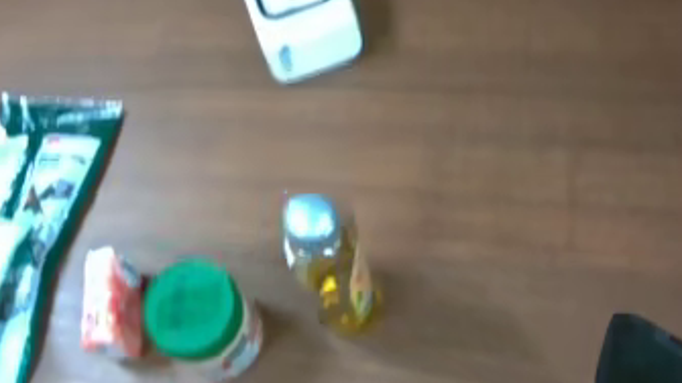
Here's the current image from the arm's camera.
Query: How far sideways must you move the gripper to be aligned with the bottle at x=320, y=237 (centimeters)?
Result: right 2 centimeters
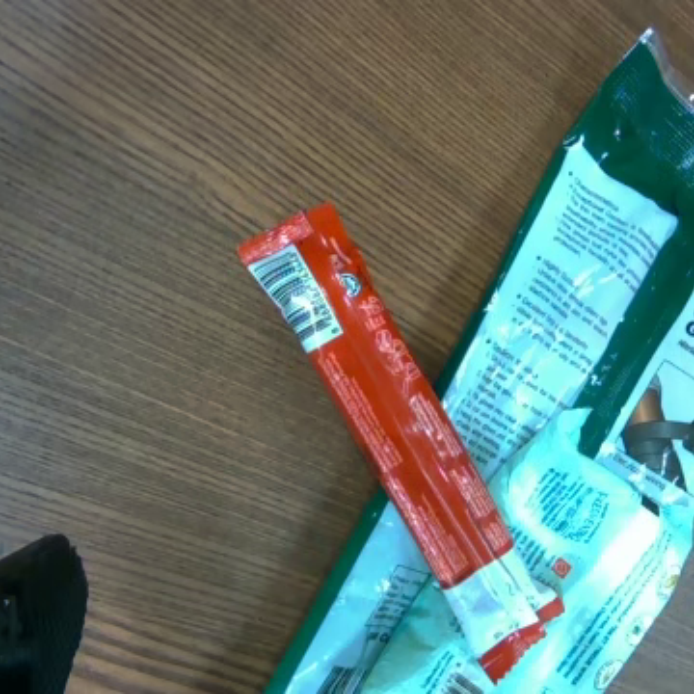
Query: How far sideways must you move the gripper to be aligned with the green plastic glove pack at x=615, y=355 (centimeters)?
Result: right 8 centimeters
